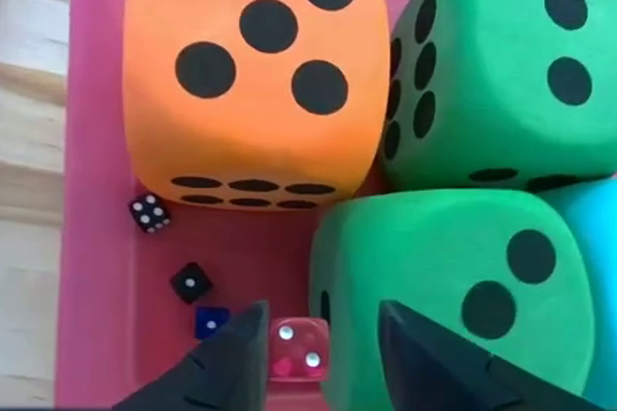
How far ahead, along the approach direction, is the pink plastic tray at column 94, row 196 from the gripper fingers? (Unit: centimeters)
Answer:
8.9 centimeters.
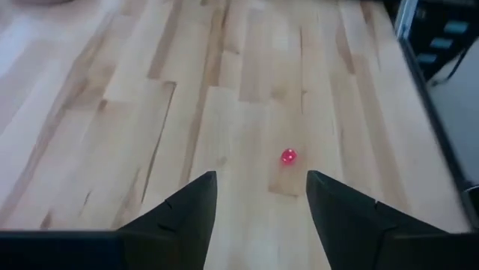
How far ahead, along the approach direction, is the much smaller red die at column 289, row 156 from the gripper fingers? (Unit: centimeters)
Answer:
16.3 centimeters.
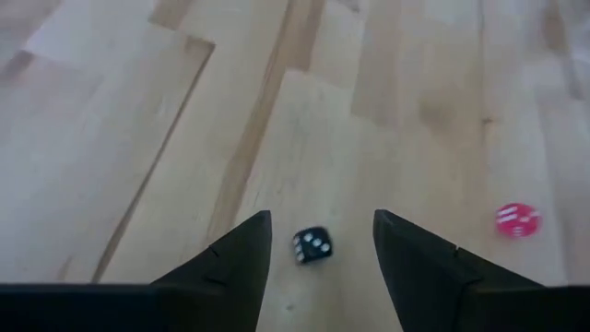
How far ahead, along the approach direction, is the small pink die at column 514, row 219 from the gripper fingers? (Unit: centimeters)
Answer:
4.5 centimeters.
